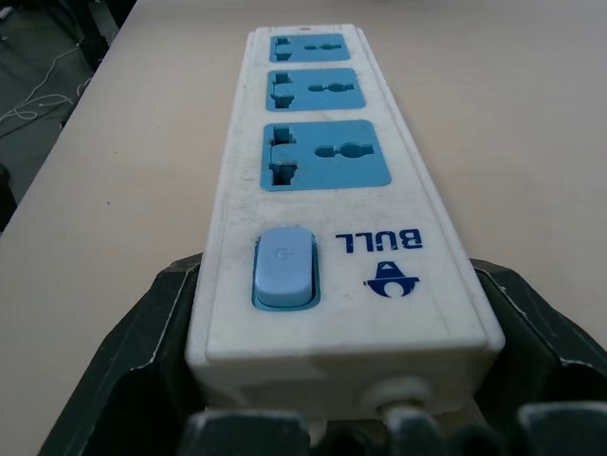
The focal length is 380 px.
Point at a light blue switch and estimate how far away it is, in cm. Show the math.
Pixel: (285, 263)
Edge pixels: (255, 267), (313, 267)
Apparent size = 313 - 255 = 58 px
Physical size ≈ 1.1 cm
Distance = focal length * physical size / apparent size = 380 * 1.1 / 58 = 7.2 cm
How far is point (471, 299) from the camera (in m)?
0.067
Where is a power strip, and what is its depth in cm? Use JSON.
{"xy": [342, 308], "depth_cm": 6.6}
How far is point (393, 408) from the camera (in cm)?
7.3
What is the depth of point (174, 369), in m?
0.060
